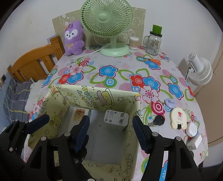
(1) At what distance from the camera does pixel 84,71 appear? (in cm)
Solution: 34.9 centimeters
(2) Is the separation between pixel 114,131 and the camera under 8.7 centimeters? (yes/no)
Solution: no
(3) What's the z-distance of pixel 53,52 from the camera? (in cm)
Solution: 47.5 centimeters
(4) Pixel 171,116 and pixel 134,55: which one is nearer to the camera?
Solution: pixel 171,116
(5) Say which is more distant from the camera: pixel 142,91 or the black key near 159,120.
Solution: pixel 142,91
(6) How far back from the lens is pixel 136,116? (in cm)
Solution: 10.9 centimeters
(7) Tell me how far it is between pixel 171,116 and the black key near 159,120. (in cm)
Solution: 4.8 centimeters
